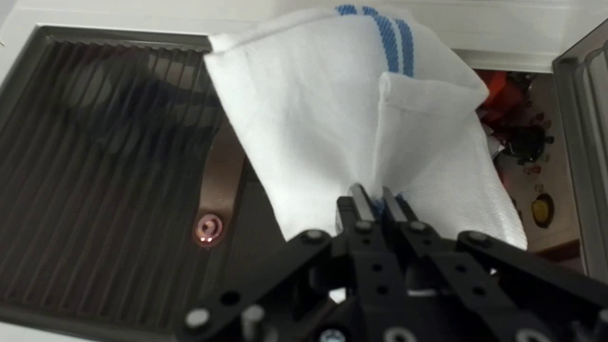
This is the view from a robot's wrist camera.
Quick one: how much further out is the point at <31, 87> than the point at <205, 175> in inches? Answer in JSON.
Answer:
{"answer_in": 3}
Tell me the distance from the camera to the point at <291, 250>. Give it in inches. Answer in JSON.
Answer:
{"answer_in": 4}
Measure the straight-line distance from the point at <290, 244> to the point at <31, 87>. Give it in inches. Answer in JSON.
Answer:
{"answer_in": 12}
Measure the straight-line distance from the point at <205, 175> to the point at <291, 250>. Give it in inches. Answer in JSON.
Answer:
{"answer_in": 4}
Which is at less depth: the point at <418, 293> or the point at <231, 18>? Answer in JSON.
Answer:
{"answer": "point at <418, 293>"}
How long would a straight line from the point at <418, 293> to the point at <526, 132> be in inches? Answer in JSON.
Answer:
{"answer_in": 8}
